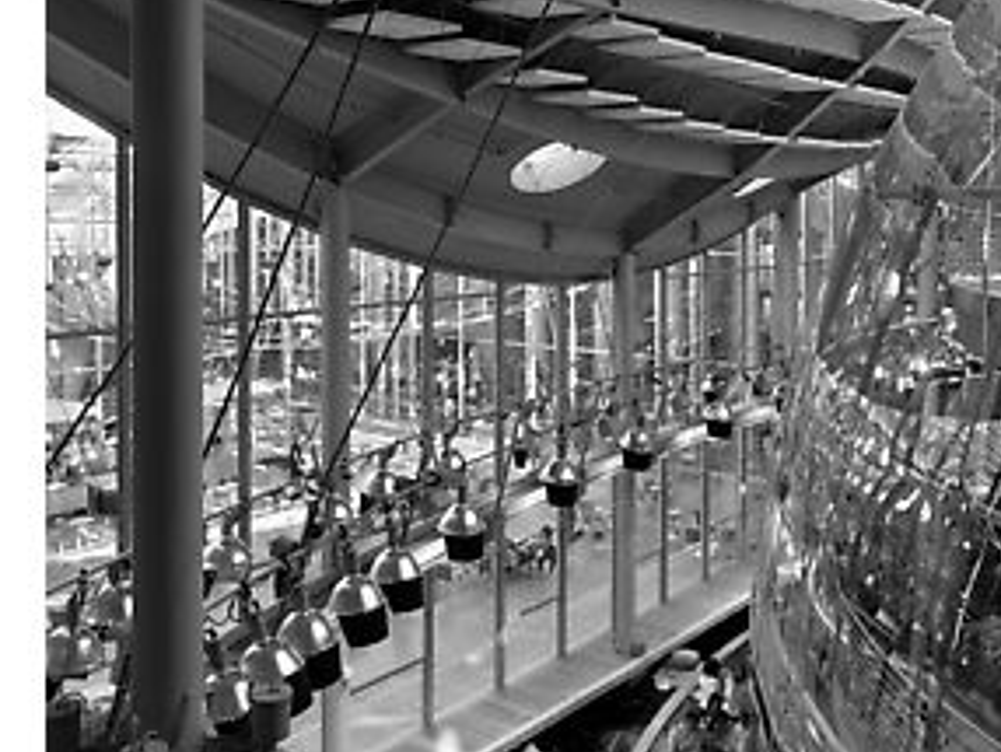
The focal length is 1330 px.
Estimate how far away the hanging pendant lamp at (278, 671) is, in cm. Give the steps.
Endpoints: (255, 613), (298, 715)
Real size: about 36.9 cm
Apparent size = sqrt((298 - 255)^2 + (715 - 613)^2) = 111 px
Distance from the camera = focal length * real size / apparent size = 1330 * 36.9 / 111 = 442.1 cm
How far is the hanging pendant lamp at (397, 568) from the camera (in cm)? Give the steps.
Endpoints: (388, 519), (423, 606)
Real size: about 38.6 cm
Apparent size = sqrt((423 - 388)^2 + (606 - 519)^2) = 94 px
Distance from the camera = focal length * real size / apparent size = 1330 * 38.6 / 94 = 546.1 cm
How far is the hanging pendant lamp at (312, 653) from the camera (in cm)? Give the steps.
Endpoints: (291, 611), (338, 682)
Real size: about 30.5 cm
Apparent size = sqrt((338 - 291)^2 + (682 - 611)^2) = 85 px
Distance from the camera = focal length * real size / apparent size = 1330 * 30.5 / 85 = 477.2 cm
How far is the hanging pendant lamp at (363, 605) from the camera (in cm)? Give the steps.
Endpoints: (346, 574), (379, 643)
Real size: about 29.7 cm
Apparent size = sqrt((379 - 346)^2 + (643 - 574)^2) = 76 px
Distance from the camera = focal length * real size / apparent size = 1330 * 29.7 / 76 = 519.8 cm
